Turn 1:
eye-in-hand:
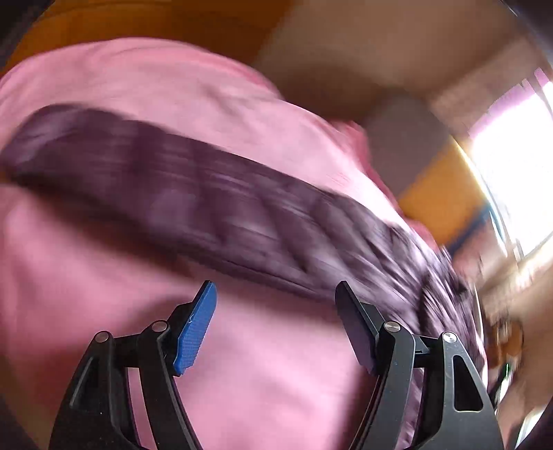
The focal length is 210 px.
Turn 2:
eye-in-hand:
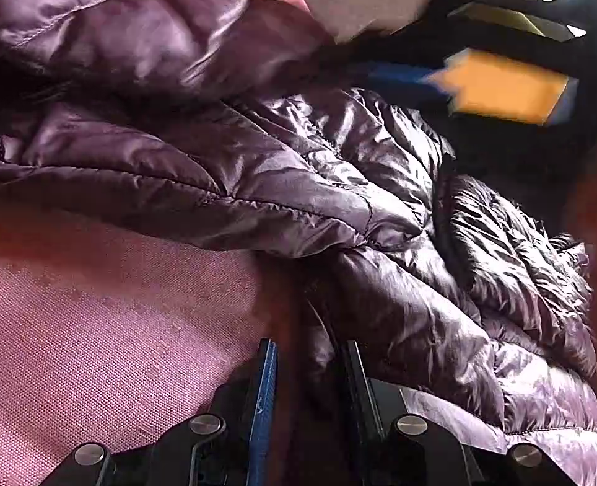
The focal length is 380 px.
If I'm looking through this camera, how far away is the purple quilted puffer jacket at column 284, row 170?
13.0 cm
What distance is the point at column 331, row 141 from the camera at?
18.1 cm
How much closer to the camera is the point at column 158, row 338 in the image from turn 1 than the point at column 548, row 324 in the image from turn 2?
9.6 cm
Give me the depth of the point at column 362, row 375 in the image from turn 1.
15.5 cm
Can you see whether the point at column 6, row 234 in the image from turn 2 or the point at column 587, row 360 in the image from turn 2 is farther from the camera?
the point at column 587, row 360 in the image from turn 2
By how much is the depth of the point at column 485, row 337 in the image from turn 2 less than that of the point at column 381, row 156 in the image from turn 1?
72.8 cm
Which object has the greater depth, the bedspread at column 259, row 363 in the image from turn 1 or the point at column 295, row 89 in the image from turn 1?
the point at column 295, row 89 in the image from turn 1
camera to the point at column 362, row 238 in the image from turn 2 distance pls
14.0 cm
